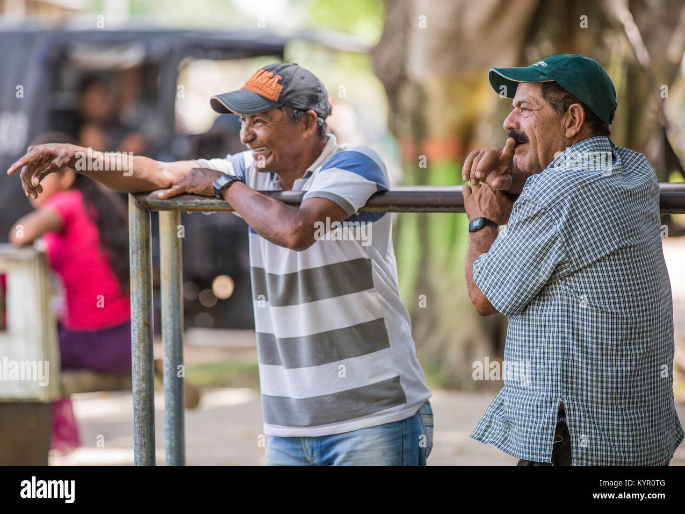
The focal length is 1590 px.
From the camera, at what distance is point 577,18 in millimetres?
11179

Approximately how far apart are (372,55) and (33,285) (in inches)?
248

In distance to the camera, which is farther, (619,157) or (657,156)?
(657,156)

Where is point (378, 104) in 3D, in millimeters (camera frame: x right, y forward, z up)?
(717, 31562, 3032)

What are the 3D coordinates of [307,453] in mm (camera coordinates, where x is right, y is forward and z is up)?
(-96, 4379, -542)

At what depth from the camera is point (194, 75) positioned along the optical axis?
19.5m

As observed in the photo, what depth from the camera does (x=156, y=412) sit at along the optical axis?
10.9 m

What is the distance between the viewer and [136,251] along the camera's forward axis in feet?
14.1

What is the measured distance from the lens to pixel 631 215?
11.1 ft

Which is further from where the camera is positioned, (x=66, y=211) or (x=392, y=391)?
(x=66, y=211)

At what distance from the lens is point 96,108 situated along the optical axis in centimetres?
1491

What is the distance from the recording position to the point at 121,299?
8750 millimetres

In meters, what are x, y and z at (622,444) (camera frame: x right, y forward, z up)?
(0.61, 3.46, -0.41)

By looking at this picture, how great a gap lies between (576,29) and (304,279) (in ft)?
23.9

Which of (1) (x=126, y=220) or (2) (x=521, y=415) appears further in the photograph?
(1) (x=126, y=220)

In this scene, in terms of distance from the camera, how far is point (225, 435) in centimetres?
994

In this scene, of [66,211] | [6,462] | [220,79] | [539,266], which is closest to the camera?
[539,266]

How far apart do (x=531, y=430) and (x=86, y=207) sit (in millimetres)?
5746

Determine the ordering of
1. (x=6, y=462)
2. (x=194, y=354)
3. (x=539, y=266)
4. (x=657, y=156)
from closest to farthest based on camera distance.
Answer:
(x=539, y=266) → (x=6, y=462) → (x=657, y=156) → (x=194, y=354)

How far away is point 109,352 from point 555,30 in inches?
177

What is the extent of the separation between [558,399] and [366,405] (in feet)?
3.05

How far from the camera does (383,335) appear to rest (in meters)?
4.35
